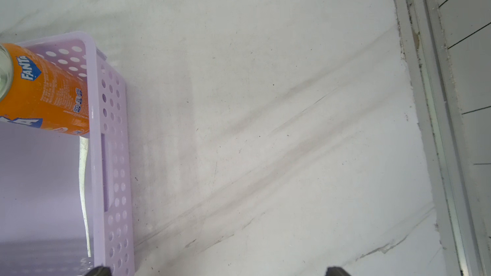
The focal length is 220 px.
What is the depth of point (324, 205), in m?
0.250
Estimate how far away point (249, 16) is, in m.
0.279
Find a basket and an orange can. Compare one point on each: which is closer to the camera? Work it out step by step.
Basket: pixel (1, 198), depth: about 30.0 cm
Orange can: pixel (10, 83), depth: about 17.9 cm
Comparison: 17.9 < 30.0
Closer to the camera: orange can
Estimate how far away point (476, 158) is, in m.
0.248
